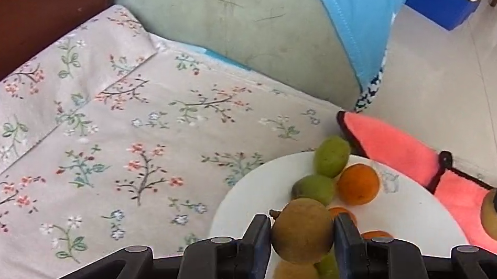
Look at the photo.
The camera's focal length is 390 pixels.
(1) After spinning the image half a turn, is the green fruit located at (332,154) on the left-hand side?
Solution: Yes.
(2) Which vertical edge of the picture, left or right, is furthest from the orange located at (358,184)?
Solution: Left.
